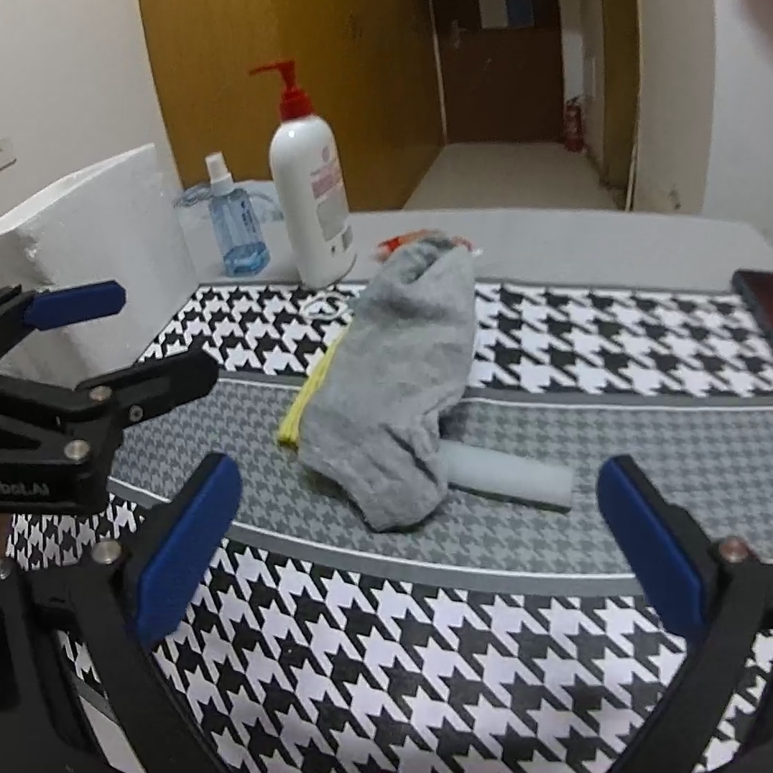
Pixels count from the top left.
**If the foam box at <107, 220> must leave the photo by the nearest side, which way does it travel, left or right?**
left

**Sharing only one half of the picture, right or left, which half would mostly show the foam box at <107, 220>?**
left

